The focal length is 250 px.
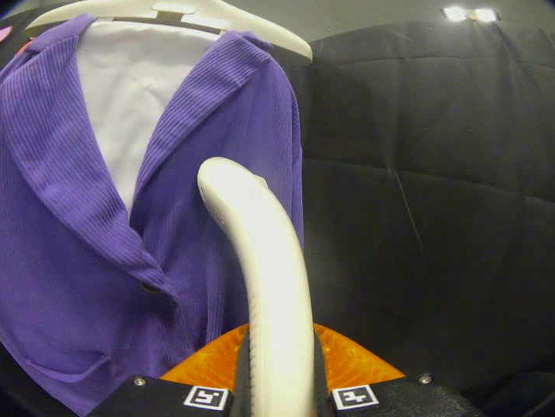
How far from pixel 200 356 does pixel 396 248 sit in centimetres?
52.0

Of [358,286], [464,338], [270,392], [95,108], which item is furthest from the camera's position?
[358,286]

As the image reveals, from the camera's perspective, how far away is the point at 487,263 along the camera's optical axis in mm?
342

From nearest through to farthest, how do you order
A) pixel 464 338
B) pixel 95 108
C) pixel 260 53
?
1. pixel 95 108
2. pixel 260 53
3. pixel 464 338

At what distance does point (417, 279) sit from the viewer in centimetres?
46.6

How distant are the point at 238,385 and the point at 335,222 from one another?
24.08 inches

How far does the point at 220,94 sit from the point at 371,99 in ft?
1.82

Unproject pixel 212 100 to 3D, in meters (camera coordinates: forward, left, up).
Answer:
(0.142, 0.042, 0.079)

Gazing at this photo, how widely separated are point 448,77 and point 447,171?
25.9cm

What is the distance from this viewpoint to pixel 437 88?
0.41 m

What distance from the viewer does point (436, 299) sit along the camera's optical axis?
1.396 feet

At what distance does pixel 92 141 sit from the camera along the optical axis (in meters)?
0.12

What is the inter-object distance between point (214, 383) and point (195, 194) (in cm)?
12.9

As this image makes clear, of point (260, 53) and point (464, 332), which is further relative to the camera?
point (464, 332)

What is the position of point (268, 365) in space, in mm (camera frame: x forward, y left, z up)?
(86, 4, -77)

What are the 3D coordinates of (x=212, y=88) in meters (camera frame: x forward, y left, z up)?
(0.142, 0.043, 0.090)

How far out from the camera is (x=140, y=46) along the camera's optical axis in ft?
0.42

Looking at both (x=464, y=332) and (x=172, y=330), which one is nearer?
(x=172, y=330)

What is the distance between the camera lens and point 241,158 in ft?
0.57

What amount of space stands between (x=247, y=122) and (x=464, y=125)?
0.47 metres

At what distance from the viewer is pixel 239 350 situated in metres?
0.10

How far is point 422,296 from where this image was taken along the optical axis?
452mm
